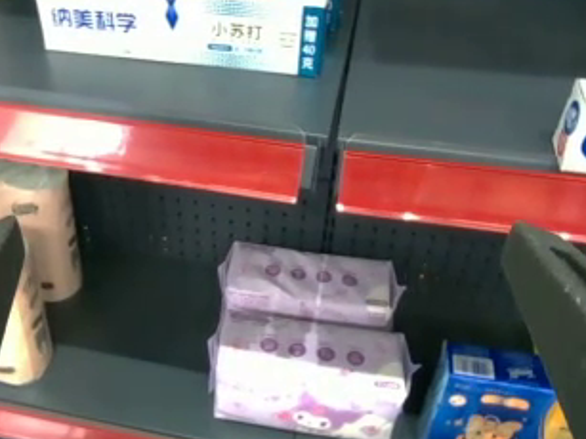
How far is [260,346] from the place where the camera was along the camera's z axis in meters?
0.66

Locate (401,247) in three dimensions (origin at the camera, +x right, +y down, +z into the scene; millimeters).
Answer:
(142, 38, 856)

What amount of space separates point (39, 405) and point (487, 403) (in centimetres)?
48.1

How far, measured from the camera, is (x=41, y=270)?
30.60 inches

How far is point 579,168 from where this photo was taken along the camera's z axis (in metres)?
0.41

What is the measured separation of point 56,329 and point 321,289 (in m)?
0.34

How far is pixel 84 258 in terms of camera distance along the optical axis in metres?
0.89

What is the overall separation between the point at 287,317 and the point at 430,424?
190 mm

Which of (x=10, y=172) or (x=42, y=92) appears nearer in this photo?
(x=42, y=92)

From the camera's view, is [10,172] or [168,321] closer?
[10,172]

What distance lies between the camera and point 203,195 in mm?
844

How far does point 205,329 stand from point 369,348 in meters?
0.23

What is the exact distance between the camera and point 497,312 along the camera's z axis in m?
0.87

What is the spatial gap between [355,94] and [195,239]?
0.48 metres

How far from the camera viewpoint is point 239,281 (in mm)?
734

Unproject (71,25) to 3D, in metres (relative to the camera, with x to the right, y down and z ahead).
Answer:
(-0.171, -0.149, 0.478)

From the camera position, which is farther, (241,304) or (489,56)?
(241,304)

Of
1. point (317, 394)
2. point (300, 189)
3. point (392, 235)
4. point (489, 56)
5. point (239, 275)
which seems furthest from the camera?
point (392, 235)

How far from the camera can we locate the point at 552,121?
0.45m

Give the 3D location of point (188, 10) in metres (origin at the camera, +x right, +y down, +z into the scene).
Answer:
(-0.077, -0.151, 0.462)

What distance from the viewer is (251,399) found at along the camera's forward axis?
2.191 feet

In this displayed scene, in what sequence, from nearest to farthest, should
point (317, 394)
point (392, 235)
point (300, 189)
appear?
point (300, 189) → point (317, 394) → point (392, 235)

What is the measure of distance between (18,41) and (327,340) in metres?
0.42
